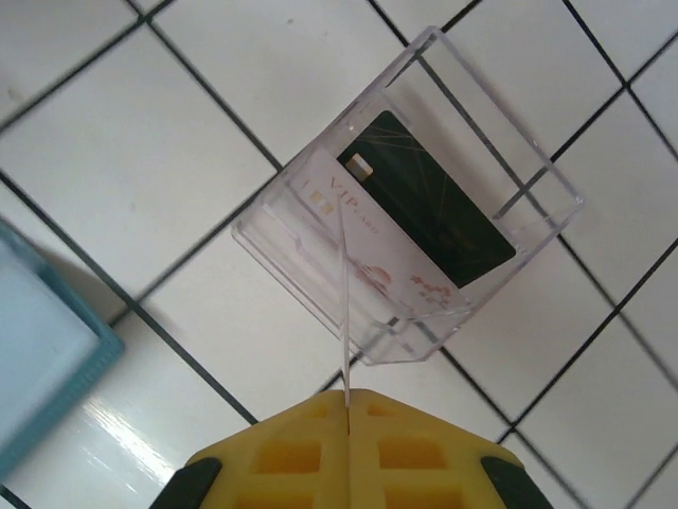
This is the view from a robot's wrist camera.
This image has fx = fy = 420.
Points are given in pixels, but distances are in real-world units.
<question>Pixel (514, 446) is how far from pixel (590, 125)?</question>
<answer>20.1 cm</answer>
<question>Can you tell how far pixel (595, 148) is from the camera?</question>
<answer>25.7 cm</answer>
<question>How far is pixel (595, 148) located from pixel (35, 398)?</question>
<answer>33.0 cm</answer>
